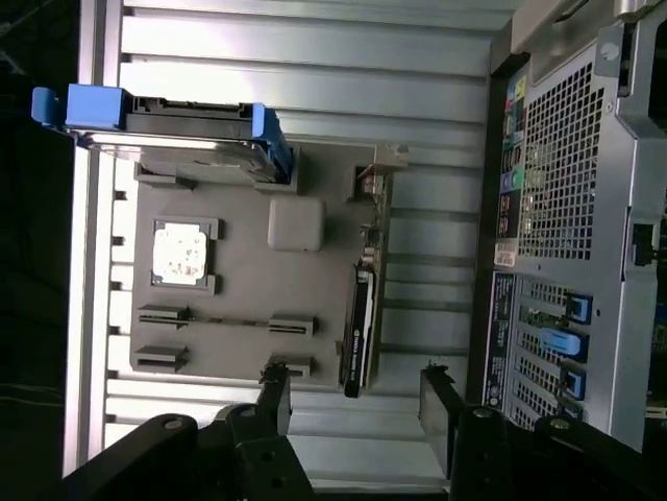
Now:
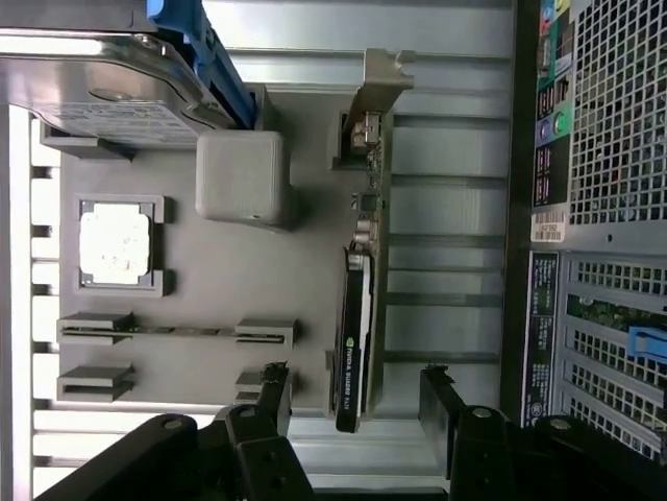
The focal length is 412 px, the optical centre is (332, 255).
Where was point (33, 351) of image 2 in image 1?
[109, 333]
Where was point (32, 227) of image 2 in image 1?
[112, 237]
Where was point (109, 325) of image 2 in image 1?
[175, 315]
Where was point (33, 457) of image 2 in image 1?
[105, 415]
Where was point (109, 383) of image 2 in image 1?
[173, 359]
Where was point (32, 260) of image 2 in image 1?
[111, 263]
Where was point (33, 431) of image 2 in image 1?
[106, 395]
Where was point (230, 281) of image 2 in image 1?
[265, 285]
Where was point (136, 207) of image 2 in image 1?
[196, 226]
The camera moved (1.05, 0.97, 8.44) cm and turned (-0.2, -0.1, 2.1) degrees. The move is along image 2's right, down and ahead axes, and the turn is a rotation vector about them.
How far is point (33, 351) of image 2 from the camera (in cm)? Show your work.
Match in image 1: (109, 333)
Lens distortion: small
With the camera's turn undone = (109, 333) rotated by (0.2, 0.1, -2.1) degrees = (113, 340)
Shift in x = 113 - 33 = 80 px
Pixels from centre = 113 - 332 = -219 px
Depth = (focal length * move right - pixels from centre * move ahead) / shift = (412 * 1.05 - (-219) * 8.44) / 80 = (432.6 - (-1848.36)) / 80 = 2280.96 / 80 = 28.5 cm
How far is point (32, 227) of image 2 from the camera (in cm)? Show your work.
Match in image 1: (112, 237)
Lens distortion: small
With the camera's turn undone = (112, 237) rotated by (0.2, 0.1, -2.1) degrees = (112, 244)
Shift in x = 112 - 32 = 80 px
Pixels from centre = 112 - 332 = -220 px
Depth = (focal length * move right - pixels from centre * move ahead) / shift = (412 * 1.05 - (-220) * 8.44) / 80 = (432.6 - (-1856.8)) / 80 = 2289.4 / 80 = 28.6 cm
